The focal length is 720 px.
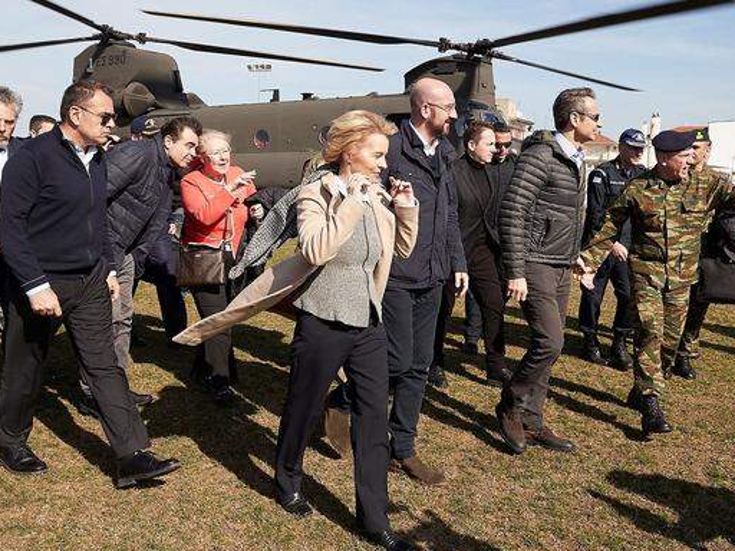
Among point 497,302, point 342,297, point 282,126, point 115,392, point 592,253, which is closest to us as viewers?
point 342,297

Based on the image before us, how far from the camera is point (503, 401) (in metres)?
4.83

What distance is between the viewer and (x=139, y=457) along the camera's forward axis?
13.0ft

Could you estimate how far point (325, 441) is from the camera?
189 inches

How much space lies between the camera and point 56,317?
156 inches

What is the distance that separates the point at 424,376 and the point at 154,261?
300cm

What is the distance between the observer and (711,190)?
5.05 meters

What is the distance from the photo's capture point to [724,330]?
28.6 feet

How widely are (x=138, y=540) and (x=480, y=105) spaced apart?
708cm

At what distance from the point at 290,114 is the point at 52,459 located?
1128cm

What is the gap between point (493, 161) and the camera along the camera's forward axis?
6.49m

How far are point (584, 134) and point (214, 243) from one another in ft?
8.72

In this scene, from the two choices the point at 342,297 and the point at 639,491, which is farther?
the point at 639,491

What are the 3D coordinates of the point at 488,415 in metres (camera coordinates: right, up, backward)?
(0.92, -1.06, -5.44)

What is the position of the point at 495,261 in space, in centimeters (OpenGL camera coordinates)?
(114, 12, -635)

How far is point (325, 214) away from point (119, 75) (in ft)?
47.0

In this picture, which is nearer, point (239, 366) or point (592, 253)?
point (592, 253)

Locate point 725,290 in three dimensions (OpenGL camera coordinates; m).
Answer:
(3.06, -0.13, -6.07)

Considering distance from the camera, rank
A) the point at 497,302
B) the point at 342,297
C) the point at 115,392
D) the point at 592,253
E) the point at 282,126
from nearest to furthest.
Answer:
the point at 342,297 → the point at 115,392 → the point at 592,253 → the point at 497,302 → the point at 282,126

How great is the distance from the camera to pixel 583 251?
5033 millimetres

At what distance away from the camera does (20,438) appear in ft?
13.8

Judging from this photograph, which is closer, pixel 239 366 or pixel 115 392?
pixel 115 392

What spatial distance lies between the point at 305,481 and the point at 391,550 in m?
0.95
